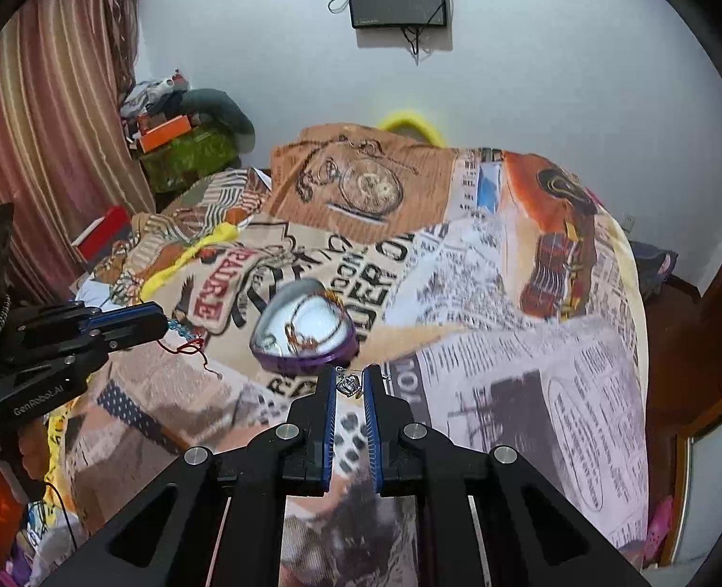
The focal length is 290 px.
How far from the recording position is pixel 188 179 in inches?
41.92

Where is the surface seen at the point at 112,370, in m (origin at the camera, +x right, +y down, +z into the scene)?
(-0.327, 0.100, 0.273)

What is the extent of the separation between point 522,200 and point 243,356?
57.3 cm

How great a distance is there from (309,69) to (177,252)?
108.3 cm

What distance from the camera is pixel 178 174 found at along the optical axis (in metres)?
1.261

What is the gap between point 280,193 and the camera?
536 mm

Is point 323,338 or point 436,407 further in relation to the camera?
point 323,338

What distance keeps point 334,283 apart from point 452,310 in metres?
0.140

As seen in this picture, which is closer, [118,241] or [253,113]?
[118,241]

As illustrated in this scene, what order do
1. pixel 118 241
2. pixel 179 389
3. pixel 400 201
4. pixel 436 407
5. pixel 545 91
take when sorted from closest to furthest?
pixel 436 407
pixel 179 389
pixel 400 201
pixel 118 241
pixel 545 91

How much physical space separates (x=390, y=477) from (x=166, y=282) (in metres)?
0.436

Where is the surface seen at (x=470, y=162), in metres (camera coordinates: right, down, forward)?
(0.274, -0.324, 0.638)

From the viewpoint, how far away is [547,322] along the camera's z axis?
27.9 cm

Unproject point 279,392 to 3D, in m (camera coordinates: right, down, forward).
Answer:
(-0.076, 0.094, 0.259)

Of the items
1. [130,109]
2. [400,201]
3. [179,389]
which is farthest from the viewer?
[130,109]

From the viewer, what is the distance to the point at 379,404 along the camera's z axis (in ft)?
0.309

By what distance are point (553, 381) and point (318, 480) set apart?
0.798 feet

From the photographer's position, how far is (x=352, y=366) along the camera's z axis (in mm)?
265

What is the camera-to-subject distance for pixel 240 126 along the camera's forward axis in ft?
4.481

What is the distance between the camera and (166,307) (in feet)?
1.119

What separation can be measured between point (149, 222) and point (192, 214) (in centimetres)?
16.3

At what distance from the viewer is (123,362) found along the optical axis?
281 millimetres

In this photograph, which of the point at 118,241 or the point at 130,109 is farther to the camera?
the point at 130,109
